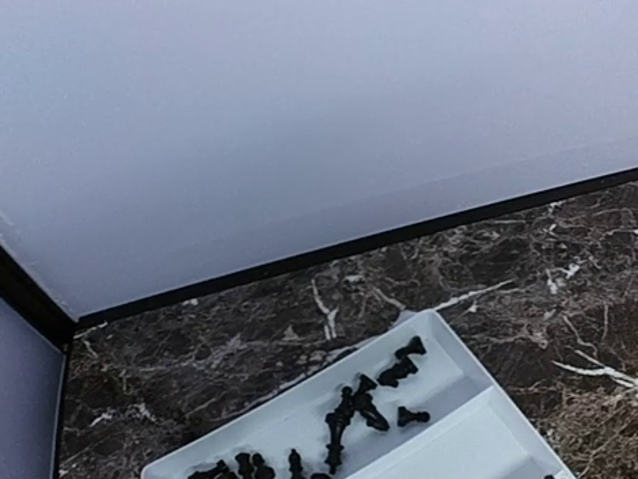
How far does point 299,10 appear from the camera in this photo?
31.9 centimetres

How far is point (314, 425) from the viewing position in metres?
0.346

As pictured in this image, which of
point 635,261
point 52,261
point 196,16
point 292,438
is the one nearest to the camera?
point 196,16

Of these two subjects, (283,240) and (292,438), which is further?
(283,240)

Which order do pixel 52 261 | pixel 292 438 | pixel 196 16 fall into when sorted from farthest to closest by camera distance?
1. pixel 52 261
2. pixel 292 438
3. pixel 196 16

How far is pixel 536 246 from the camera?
1.358ft

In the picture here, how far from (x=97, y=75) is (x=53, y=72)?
3.7cm

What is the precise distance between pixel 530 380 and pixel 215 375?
0.884ft

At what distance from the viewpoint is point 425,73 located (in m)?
0.370

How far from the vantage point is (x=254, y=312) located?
1.433 feet

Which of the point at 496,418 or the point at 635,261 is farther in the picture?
the point at 635,261

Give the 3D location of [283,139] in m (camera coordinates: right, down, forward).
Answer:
(-0.031, -0.087, 0.397)

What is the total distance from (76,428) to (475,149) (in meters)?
0.478

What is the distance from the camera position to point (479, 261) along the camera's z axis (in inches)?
16.47

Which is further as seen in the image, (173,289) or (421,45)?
(173,289)

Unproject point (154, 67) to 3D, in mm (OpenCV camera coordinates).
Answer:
(-129, -134, 332)

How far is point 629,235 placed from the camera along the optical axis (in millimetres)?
395

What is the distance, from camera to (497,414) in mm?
317

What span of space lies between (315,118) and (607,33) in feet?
0.946

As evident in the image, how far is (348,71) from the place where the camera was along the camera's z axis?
36.1cm

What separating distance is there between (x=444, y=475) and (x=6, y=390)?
43.3 centimetres

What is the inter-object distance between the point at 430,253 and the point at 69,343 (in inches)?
17.18

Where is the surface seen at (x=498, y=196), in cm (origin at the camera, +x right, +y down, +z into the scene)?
(19.4, -4.9, 47.8)
